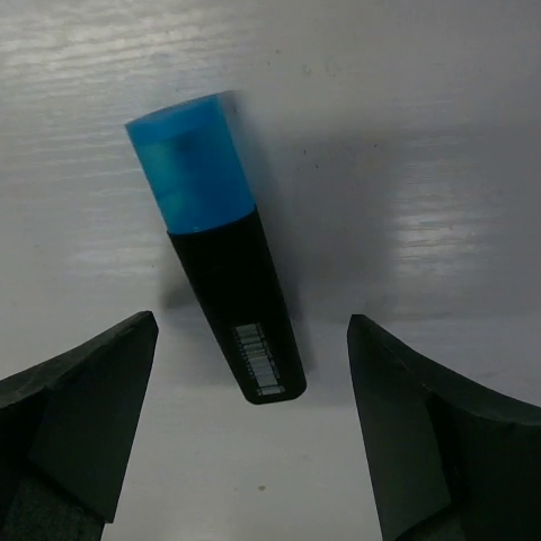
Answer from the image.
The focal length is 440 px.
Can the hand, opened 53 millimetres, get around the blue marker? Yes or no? Yes
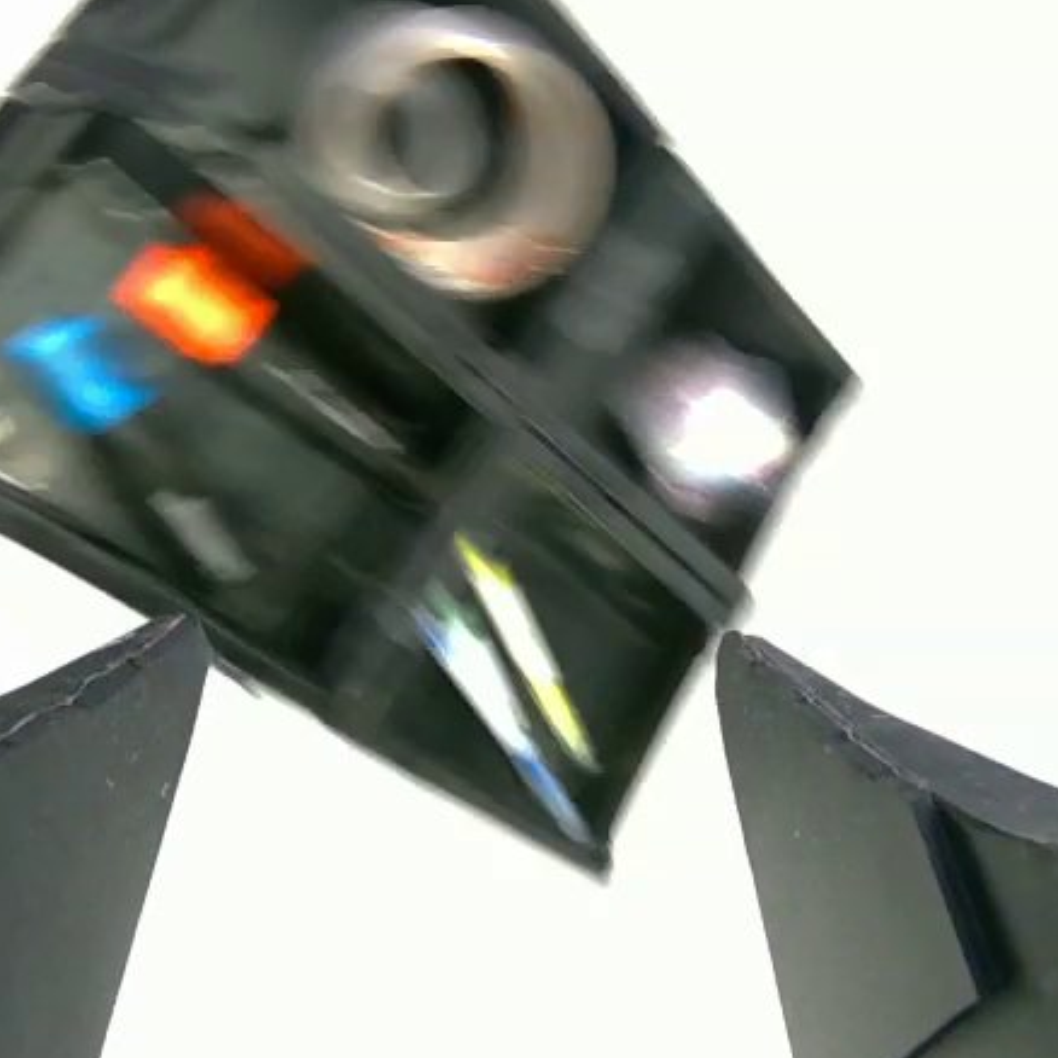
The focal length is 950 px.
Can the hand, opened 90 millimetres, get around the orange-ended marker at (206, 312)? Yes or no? Yes
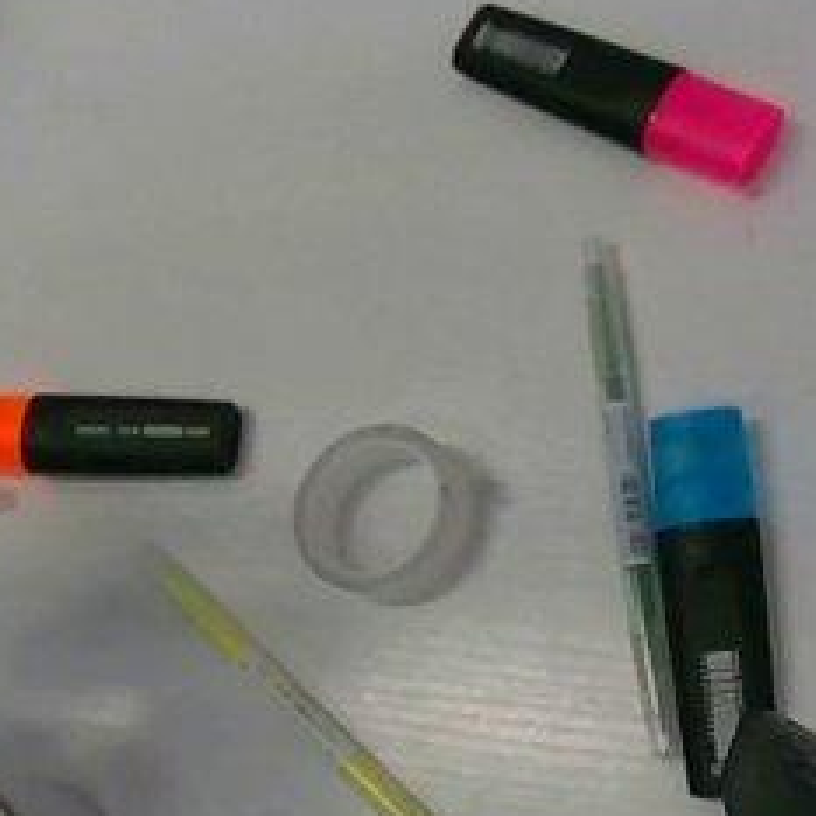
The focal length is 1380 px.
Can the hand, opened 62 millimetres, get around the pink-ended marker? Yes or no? Yes
